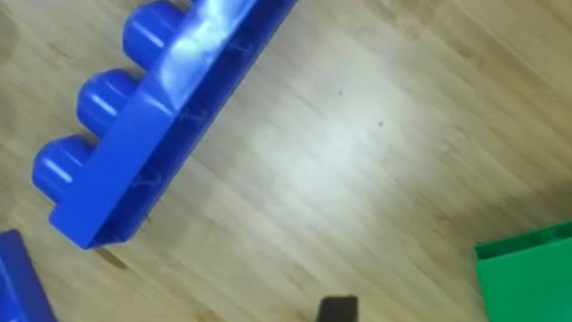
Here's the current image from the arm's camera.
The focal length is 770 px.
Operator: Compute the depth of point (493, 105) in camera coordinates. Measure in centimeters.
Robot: 30.3 cm
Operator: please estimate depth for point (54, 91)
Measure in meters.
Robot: 0.343 m
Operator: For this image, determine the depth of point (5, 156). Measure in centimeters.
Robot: 35.1 cm
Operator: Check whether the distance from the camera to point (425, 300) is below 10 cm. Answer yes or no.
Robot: no
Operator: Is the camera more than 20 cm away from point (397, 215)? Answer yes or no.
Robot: yes
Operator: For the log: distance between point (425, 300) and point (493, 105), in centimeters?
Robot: 8.7 cm
